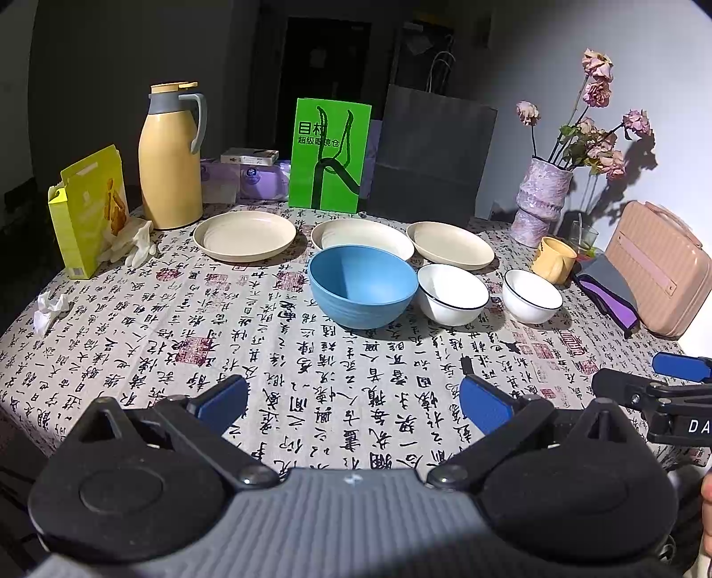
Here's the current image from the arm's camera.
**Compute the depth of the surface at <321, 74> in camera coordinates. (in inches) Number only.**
156.5

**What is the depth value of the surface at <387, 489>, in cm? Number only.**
5.6

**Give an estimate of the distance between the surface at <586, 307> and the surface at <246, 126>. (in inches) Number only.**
146.6

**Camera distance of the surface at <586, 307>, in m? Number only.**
0.603

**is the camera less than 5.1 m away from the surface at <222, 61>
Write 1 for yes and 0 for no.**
1

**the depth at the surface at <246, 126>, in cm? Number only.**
326.7

